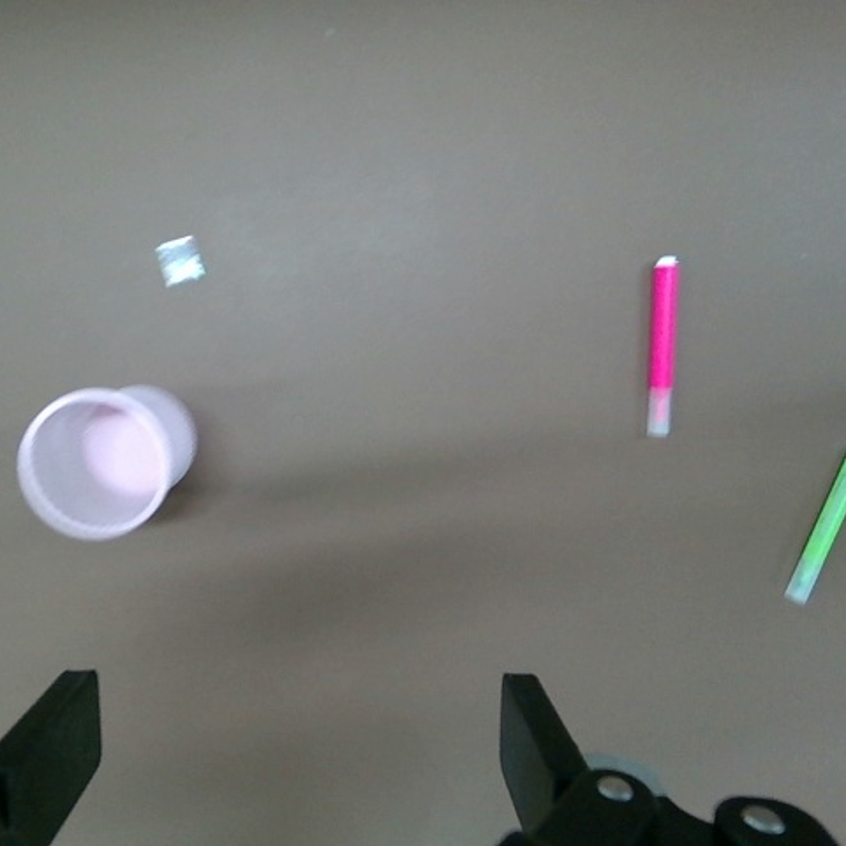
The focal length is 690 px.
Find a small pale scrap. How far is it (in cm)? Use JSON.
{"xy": [182, 263], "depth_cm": 48.5}
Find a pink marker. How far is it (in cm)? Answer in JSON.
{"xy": [663, 309], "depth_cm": 49.5}
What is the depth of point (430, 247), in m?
0.489
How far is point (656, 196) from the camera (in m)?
0.488
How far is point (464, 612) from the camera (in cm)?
53.3
